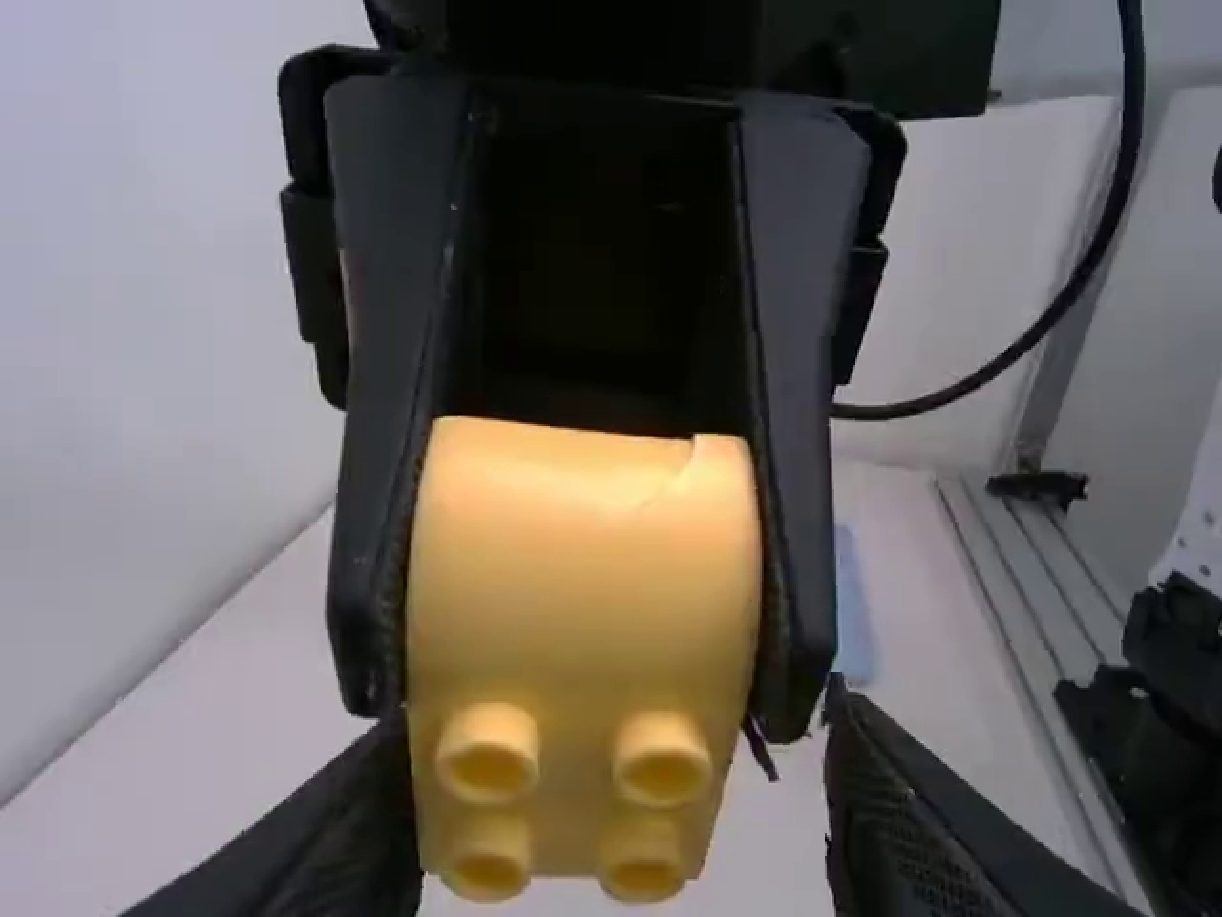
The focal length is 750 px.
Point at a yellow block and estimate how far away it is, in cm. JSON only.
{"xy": [577, 614], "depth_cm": 6.5}
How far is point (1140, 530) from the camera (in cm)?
84.5
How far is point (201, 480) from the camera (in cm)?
62.1
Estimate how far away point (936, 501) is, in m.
0.920
